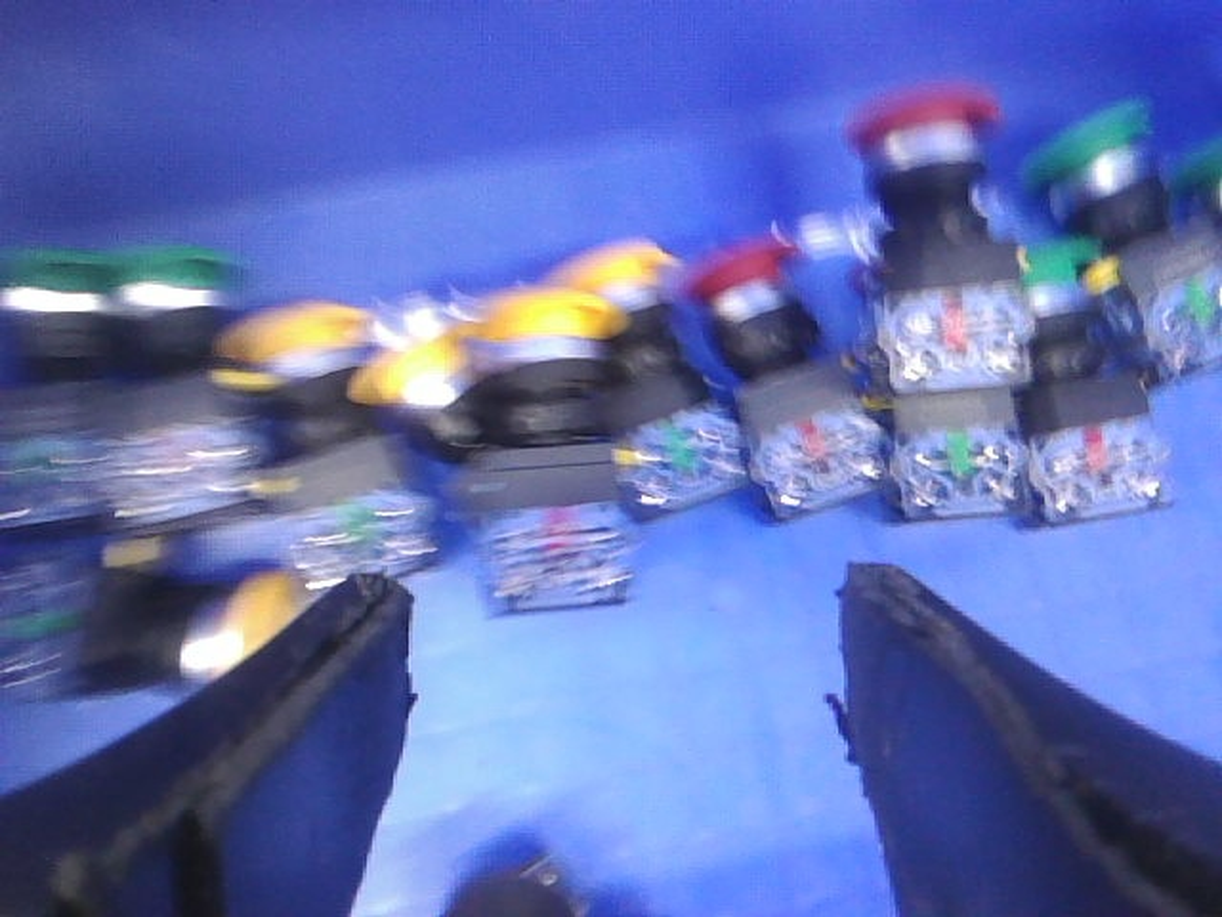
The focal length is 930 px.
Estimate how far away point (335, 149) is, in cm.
27.4
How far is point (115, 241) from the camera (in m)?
0.284
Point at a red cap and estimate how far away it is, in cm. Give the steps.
Position in the image: (757, 258)
Edge pixels: (687, 281), (799, 251)
Size in pixels = √((799 - 687)² + (281 - 251)²) = 116 px
Physical size ≈ 3.2 cm
Depth = focal length × physical size / size in pixels = 930 × 3.2 / 116 = 25.7 cm
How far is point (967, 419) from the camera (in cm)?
25.1
